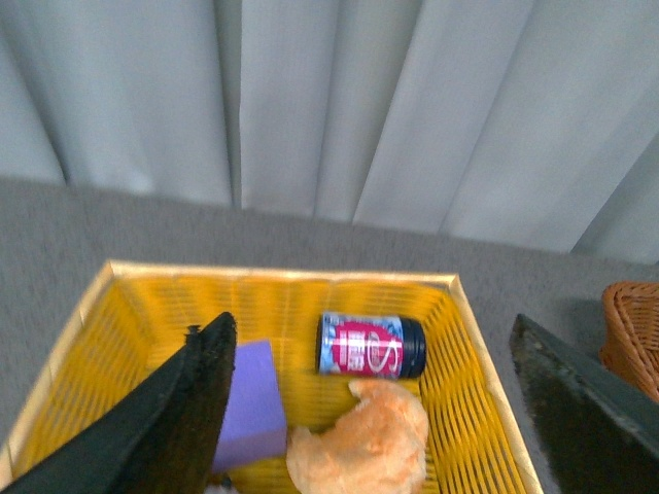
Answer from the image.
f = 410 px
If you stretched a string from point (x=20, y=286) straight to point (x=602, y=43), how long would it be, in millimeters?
521 mm
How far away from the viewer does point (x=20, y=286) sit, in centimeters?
The camera is 35.2 cm from point (x=20, y=286).
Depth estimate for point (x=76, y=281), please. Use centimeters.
Point (x=76, y=281) sits about 36.4 cm away.
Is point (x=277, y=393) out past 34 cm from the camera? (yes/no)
no
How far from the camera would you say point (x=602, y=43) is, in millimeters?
Around 320 mm.
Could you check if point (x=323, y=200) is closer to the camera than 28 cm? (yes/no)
no
